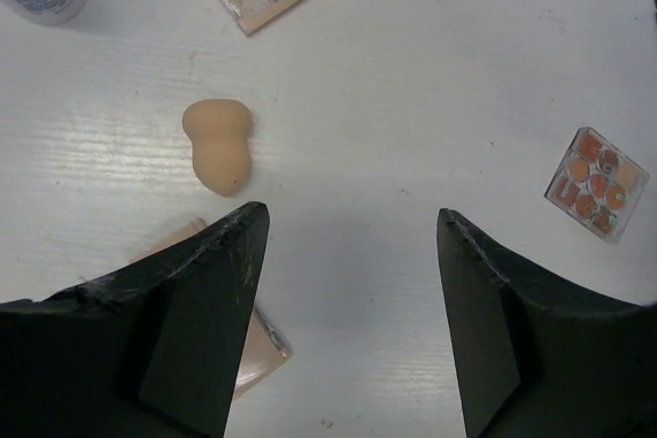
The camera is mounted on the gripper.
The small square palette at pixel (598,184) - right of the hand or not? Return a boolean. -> true
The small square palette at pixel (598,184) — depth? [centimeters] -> 35.4 cm
